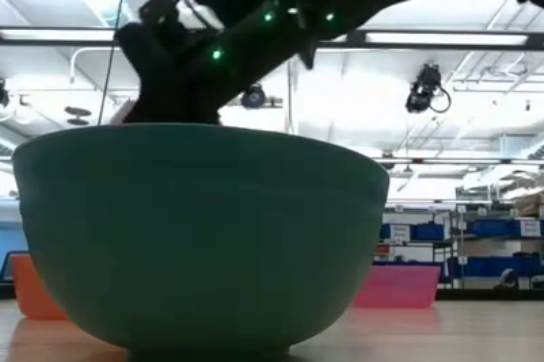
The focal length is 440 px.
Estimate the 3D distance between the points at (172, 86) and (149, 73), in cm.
2.0
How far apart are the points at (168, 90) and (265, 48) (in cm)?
10.7
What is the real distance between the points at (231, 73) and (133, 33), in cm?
9.4
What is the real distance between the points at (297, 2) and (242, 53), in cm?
7.4
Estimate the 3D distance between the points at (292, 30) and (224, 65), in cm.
7.1
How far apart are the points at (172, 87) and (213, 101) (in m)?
0.07
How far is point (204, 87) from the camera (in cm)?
41.3
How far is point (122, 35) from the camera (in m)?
0.35
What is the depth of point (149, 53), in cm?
34.4
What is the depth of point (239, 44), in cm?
40.7
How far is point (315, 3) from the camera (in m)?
0.40
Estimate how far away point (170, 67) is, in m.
0.35
